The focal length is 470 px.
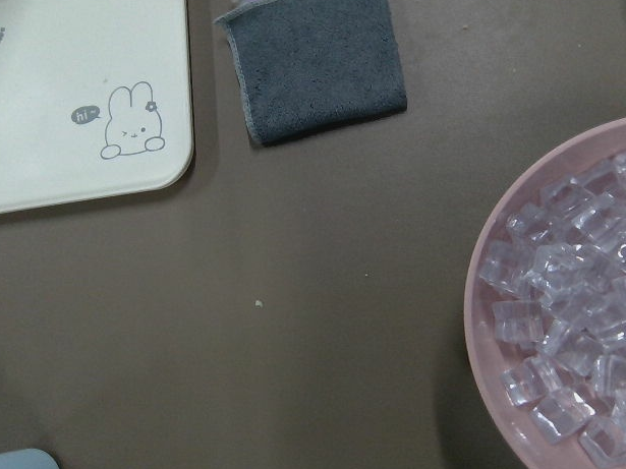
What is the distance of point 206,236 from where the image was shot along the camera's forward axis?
0.37 metres

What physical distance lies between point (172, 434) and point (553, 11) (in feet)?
1.38

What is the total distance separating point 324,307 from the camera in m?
0.35

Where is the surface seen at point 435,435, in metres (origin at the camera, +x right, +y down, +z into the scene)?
(0.082, 0.136, 0.317)

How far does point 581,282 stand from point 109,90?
0.39m

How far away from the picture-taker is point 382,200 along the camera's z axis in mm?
347

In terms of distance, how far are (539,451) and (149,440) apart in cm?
27.5

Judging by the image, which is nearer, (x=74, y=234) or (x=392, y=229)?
(x=392, y=229)

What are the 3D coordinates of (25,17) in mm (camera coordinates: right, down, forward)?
(-271, -205, 445)

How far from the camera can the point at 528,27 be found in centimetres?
34.0

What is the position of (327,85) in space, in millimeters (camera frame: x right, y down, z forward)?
(11, -112, 356)

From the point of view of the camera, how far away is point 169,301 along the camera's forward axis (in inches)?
14.71

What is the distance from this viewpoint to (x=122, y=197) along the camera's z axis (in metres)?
0.40

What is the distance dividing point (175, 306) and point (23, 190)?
18.0cm

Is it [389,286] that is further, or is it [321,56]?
[321,56]

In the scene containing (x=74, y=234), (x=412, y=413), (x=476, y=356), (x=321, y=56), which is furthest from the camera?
(x=74, y=234)

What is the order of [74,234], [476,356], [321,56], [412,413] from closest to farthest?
[476,356]
[412,413]
[321,56]
[74,234]

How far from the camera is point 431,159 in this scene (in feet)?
1.13

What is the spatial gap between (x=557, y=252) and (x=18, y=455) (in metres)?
0.40

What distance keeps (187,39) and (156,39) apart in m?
0.03

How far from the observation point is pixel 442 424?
12.46 inches

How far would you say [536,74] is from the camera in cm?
33.4

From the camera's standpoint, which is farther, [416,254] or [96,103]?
[96,103]
